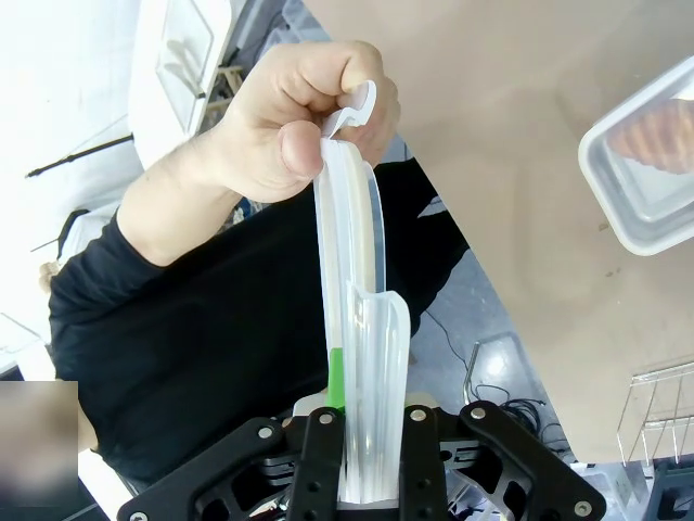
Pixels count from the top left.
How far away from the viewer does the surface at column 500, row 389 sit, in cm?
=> 178.9 cm from the camera.
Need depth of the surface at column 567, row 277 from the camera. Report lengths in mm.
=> 434 mm from the camera.
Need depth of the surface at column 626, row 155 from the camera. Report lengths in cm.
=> Looks like 31.1 cm.
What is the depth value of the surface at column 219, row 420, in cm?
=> It's roughly 45.0 cm from the lens.
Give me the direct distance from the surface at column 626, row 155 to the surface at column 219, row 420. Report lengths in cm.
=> Approximately 55.1 cm.
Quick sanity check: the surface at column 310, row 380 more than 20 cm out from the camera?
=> Yes.
